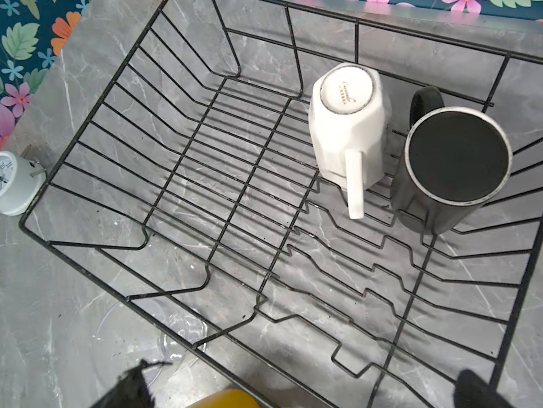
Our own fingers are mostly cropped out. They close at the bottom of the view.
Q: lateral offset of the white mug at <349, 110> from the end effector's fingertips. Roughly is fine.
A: right 0.04 m
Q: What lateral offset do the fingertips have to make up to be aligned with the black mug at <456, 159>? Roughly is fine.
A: right 0.12 m
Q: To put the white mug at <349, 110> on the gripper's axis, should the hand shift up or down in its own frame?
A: up
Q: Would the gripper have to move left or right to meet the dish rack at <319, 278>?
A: right
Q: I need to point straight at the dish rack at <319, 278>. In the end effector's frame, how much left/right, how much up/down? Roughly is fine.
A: right 0.03 m and down 0.14 m
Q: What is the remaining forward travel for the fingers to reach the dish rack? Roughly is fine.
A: 0.22 m
